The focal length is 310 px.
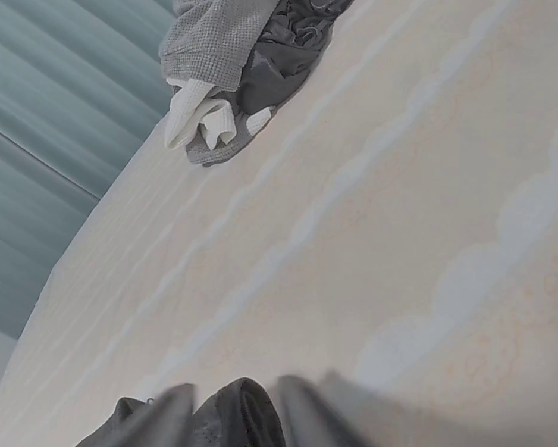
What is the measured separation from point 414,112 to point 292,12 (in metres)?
0.22

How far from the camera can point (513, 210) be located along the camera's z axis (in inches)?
3.26

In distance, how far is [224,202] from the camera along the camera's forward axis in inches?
9.00

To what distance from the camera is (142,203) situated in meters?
0.45

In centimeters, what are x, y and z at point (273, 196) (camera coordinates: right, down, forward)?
(-0.3, -1.6, 18.4)

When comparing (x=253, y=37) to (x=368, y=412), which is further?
(x=253, y=37)

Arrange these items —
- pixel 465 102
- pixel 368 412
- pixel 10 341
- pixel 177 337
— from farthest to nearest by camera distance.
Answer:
pixel 10 341, pixel 177 337, pixel 465 102, pixel 368 412

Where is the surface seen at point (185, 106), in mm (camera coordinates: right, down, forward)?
(-78, -102, 249)

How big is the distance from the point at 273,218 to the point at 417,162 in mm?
81

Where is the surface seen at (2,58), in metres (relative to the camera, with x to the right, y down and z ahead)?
(-1.284, -0.809, 0.999)

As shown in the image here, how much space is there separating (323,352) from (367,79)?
15.9 cm

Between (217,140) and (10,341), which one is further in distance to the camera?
(10,341)

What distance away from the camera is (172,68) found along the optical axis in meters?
0.24

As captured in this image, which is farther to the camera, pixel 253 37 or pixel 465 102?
pixel 253 37

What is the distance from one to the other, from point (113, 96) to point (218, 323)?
151.4cm

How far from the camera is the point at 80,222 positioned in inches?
61.44

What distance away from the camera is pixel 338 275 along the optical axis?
11.8cm

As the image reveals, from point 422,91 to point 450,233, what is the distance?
3.22 inches

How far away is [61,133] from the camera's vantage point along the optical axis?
1.29 metres

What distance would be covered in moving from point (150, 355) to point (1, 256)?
2.16 metres

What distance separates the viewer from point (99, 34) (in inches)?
44.04

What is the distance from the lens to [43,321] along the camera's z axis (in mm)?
633

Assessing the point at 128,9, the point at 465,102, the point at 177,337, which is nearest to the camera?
the point at 465,102
